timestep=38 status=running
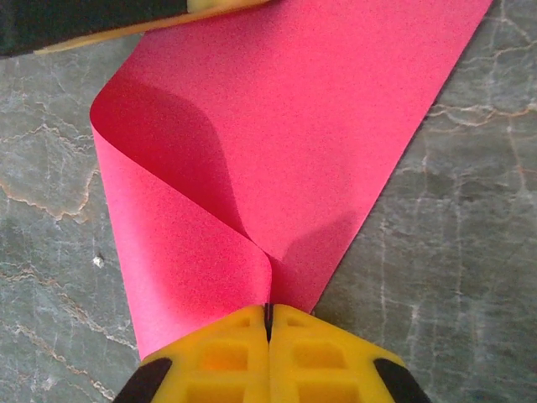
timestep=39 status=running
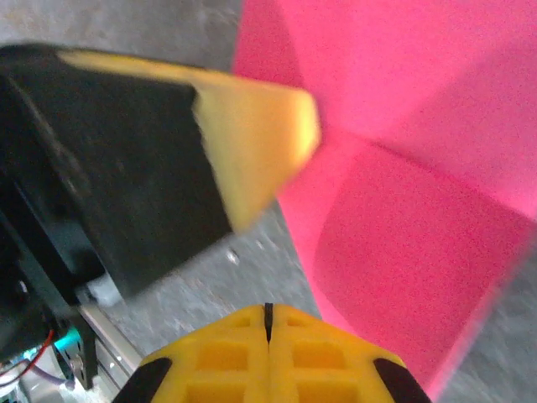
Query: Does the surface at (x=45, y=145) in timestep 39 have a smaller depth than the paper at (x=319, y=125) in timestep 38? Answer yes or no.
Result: yes
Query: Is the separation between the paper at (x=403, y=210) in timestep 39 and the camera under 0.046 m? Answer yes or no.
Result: no
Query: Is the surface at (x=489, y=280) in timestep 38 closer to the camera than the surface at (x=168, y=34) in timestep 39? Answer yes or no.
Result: yes
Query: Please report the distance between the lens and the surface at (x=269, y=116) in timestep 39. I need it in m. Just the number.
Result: 0.077
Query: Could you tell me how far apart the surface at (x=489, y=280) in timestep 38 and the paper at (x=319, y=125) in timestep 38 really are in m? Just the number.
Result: 0.054
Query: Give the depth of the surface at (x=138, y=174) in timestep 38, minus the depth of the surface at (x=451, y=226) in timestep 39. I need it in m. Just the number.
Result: 0.040
